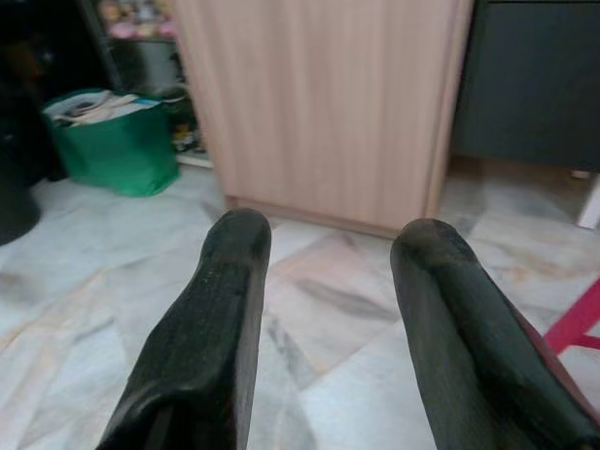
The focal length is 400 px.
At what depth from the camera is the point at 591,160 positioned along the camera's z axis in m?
0.850

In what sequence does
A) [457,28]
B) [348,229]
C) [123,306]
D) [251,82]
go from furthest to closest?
[348,229] > [123,306] > [251,82] > [457,28]

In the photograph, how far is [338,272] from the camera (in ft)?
3.266

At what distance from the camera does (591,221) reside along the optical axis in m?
1.022

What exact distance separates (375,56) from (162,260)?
0.750m

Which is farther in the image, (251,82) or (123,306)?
(123,306)

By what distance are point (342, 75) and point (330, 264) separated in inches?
18.42

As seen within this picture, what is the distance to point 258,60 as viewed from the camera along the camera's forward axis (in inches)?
32.44

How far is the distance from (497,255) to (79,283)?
3.578 feet

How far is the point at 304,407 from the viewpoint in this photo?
74.9 centimetres

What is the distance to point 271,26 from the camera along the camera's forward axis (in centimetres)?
76.4

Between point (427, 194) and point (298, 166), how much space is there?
1.019ft

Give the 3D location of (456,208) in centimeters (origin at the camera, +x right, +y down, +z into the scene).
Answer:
(45.9, -4.8, 115.2)

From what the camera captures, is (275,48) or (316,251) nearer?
(275,48)

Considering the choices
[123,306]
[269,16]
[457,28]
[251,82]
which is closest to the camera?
[457,28]

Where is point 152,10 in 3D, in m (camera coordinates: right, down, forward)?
(-0.471, -0.684, 1.247)

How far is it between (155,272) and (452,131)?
2.730 feet

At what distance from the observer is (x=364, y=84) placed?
76.4 cm

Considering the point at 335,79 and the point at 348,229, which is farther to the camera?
the point at 348,229

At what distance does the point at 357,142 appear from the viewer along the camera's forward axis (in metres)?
0.856

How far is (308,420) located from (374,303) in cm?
30.3

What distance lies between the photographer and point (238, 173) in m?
1.062

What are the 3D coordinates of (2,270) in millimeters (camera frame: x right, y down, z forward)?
(-835, 128, 1107)
